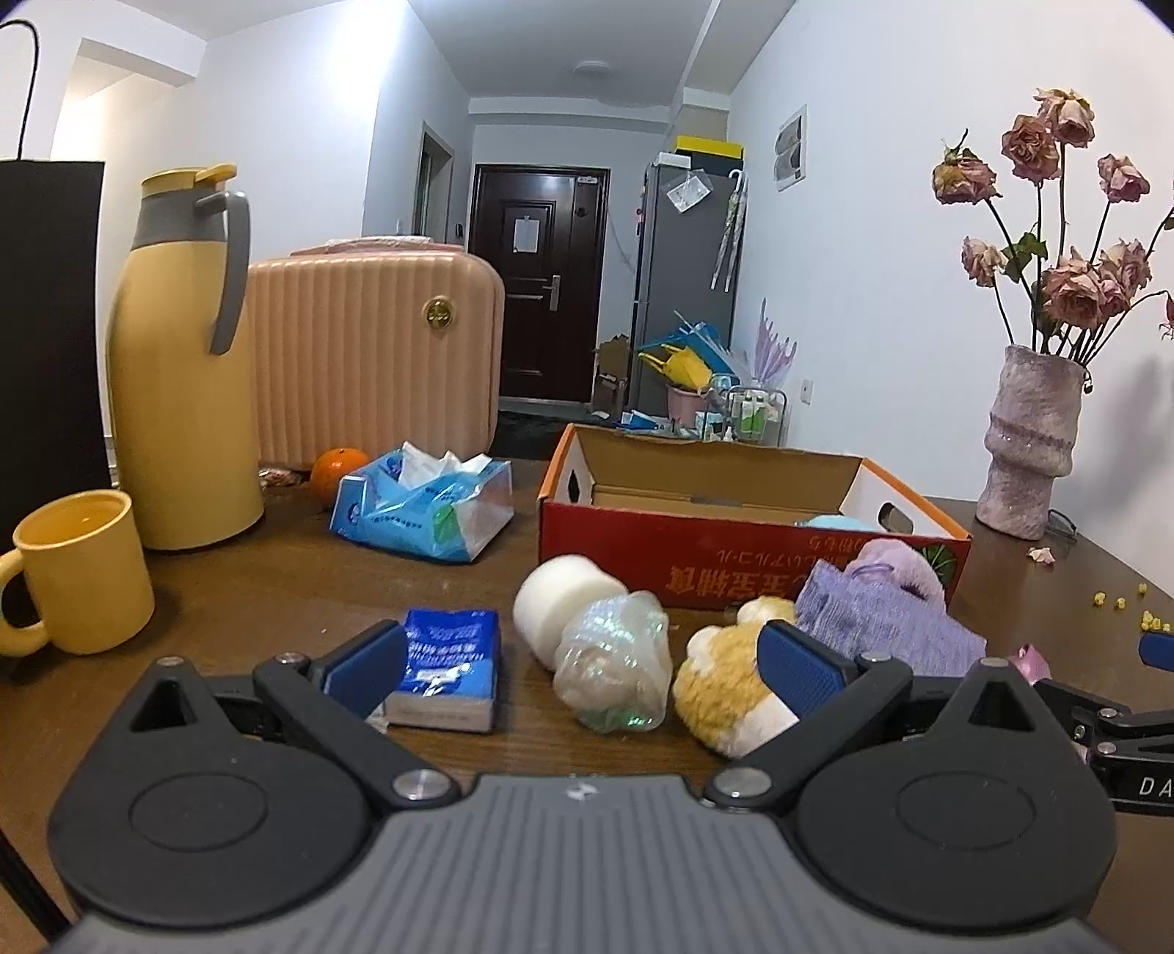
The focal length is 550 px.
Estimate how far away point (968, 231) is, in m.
0.88
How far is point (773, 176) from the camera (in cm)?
218.7
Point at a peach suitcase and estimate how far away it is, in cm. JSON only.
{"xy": [376, 349], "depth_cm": 49.2}
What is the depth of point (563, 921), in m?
0.04
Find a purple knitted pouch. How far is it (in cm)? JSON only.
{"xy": [866, 614], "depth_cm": 23.7}
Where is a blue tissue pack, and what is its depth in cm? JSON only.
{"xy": [450, 518], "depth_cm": 39.6}
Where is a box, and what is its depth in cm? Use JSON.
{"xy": [690, 521], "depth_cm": 34.4}
